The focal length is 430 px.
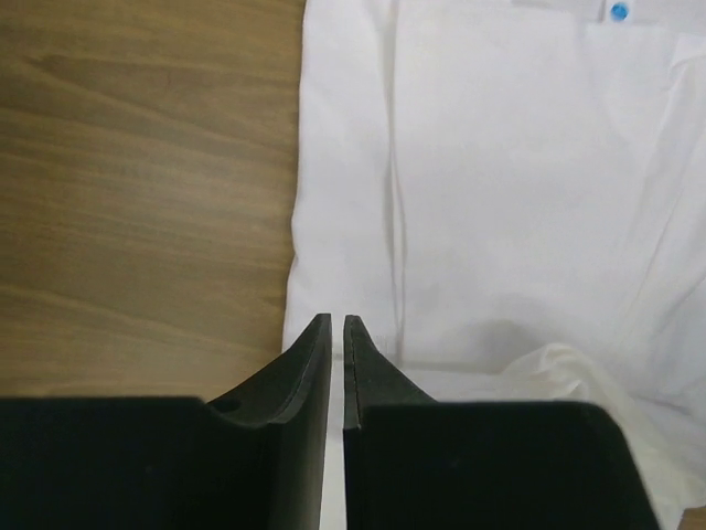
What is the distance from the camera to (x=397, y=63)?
215 mm

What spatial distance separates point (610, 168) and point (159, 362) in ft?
0.87

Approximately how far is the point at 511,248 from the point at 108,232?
211 mm

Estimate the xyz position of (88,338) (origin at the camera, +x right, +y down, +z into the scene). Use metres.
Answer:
(-0.139, 0.035, 0.223)

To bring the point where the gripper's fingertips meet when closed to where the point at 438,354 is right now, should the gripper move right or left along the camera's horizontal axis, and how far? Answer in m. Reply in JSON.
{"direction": "right", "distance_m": 0.053}

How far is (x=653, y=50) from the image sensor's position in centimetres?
22.6

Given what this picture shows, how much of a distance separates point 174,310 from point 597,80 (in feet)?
0.83

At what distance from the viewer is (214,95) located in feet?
0.69

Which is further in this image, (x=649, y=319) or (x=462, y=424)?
(x=649, y=319)

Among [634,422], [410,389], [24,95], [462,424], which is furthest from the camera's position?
[634,422]

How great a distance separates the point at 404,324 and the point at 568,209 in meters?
0.11

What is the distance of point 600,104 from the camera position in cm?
22.8

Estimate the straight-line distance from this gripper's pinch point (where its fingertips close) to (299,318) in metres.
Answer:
0.09

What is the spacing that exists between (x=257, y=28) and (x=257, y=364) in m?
0.17

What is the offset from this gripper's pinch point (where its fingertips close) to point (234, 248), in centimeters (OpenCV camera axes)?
(-5.6, -3.0, 7.4)

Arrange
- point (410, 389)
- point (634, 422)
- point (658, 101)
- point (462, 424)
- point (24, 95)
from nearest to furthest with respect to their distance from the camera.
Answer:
point (462, 424) → point (410, 389) → point (24, 95) → point (658, 101) → point (634, 422)

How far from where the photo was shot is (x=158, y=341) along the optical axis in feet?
0.74

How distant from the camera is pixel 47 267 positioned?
8.50 inches

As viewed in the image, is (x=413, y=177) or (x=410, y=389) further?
(x=413, y=177)

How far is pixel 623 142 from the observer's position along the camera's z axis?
9.17 inches

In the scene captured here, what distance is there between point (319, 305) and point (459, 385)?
93 millimetres

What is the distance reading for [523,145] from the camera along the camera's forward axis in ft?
0.75

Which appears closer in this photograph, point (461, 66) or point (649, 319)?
point (461, 66)

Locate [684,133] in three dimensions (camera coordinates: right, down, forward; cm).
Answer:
(18.1, -7.6, 23.5)

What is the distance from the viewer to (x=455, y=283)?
0.24m

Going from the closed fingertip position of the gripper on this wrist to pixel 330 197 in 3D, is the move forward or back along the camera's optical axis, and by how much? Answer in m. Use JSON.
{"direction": "forward", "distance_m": 0.074}

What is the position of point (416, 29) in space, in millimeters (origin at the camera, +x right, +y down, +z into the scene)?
(30, -120, 213)
